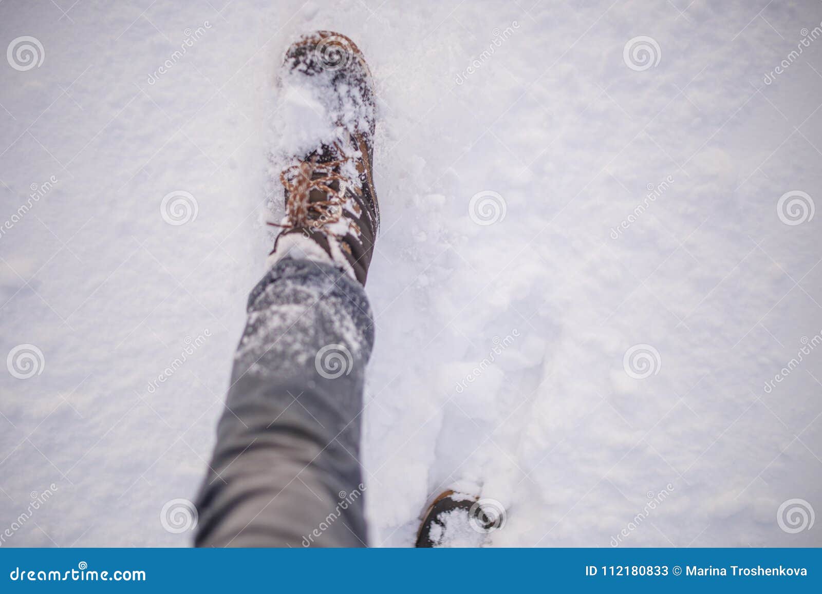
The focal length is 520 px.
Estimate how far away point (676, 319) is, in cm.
58.0
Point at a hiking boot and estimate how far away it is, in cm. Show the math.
Position in the image: (330, 154)
Edges: (324, 31), (335, 263)
Span in pixels = √((335 − 324)² + (263 − 31)²) = 232 px
Actual span ≈ 25.0 cm
Depth = focal length × actual span ÷ span in pixels = 520 × 25.0 ÷ 232 = 56.0 cm
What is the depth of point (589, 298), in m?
0.58
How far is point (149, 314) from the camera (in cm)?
58.7
